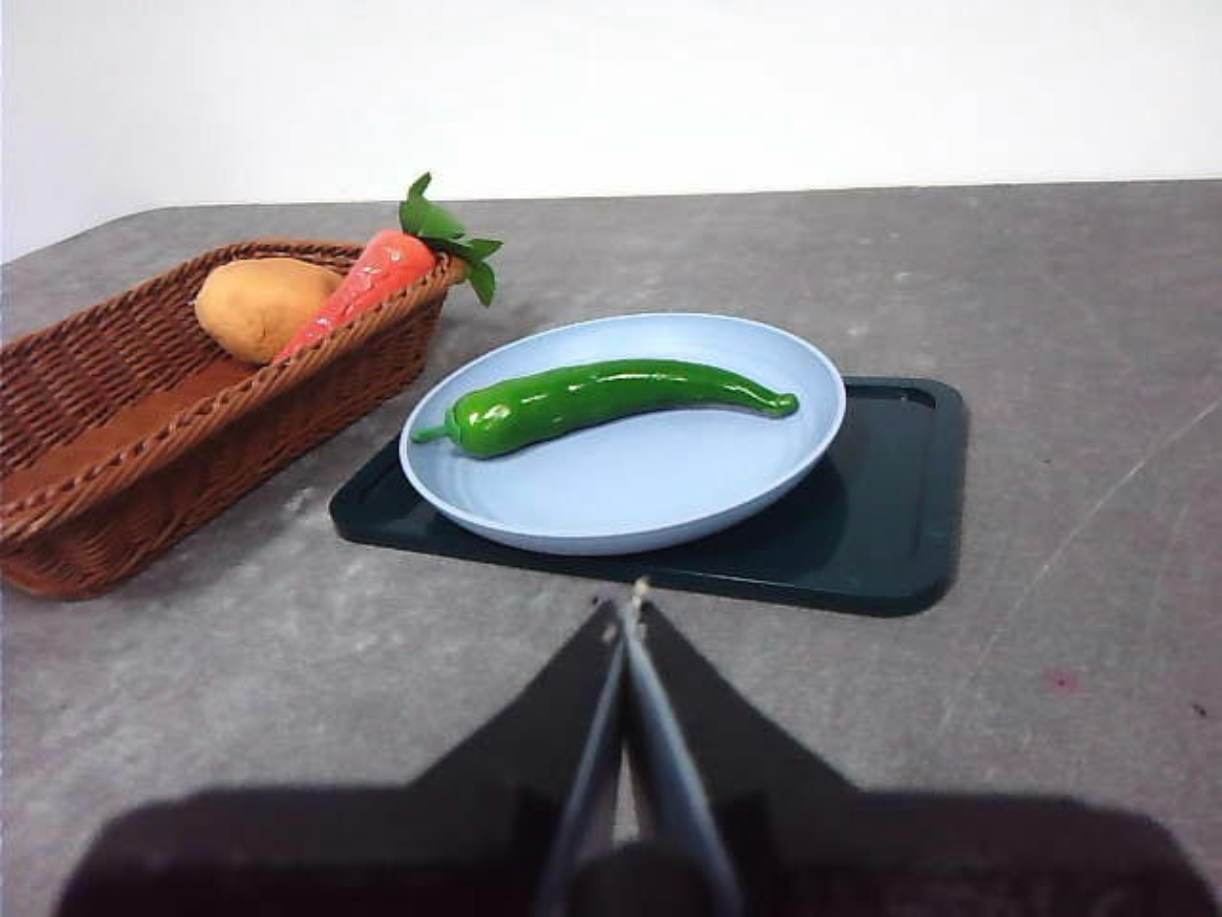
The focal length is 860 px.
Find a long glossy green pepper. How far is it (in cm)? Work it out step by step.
Location: (520, 411)
Edge pixels: (444, 423), (752, 380)
Apparent size = √((752 − 444)² + (423 − 380)²) = 311 px
Real size ≈ 14.6 cm
Depth = focal length × real size / apparent size = 860 × 14.6 / 311 = 40.4 cm
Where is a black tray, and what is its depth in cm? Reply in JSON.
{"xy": [863, 539], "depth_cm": 33.1}
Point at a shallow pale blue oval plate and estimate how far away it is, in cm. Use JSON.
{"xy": [659, 478], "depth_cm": 37.7}
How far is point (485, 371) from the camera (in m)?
0.44
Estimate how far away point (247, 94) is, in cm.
83.9
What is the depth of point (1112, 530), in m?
0.32
